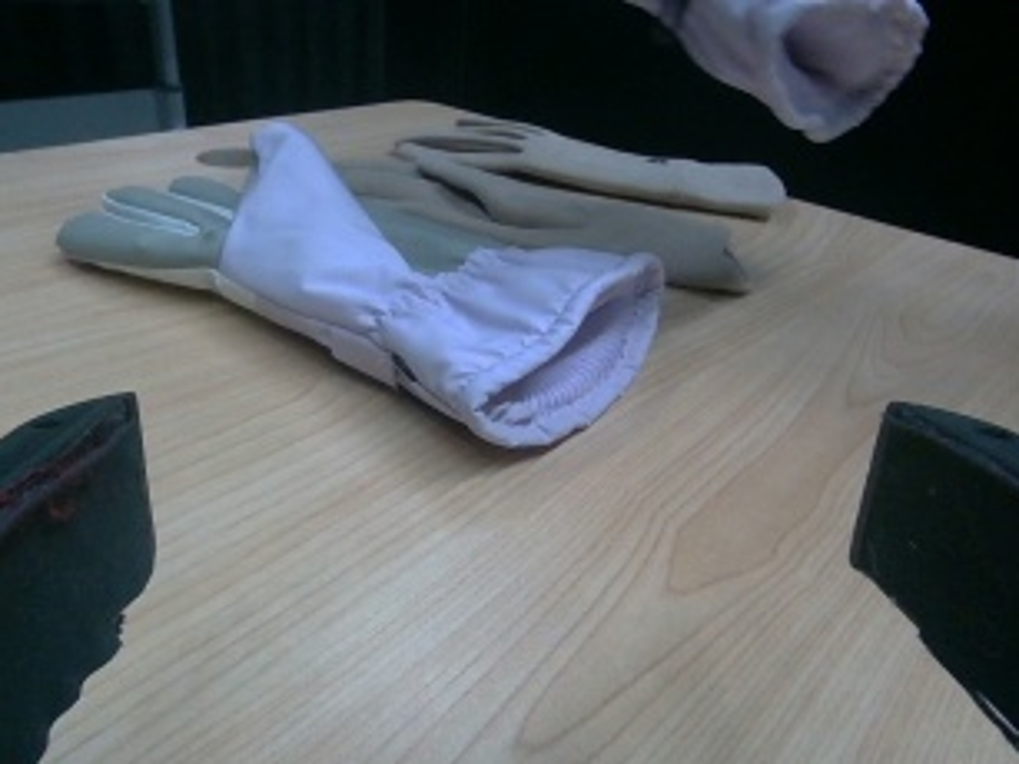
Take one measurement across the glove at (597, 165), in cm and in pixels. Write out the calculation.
True span ≈ 23.7 cm
Edge pixels: (415, 133), (785, 198)
Apparent span = sqrt((785 - 415)^2 + (198 - 133)^2) = 376 px
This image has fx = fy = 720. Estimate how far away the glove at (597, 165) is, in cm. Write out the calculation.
Depth = focal length * true span / apparent span = 720 * 23.7 / 376 = 45.4 cm
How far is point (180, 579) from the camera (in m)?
0.170
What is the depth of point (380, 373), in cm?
23.6
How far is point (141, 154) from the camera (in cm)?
46.8
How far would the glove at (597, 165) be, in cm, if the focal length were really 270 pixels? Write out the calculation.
Depth = focal length * true span / apparent span = 270 * 23.7 / 376 = 17.0 cm
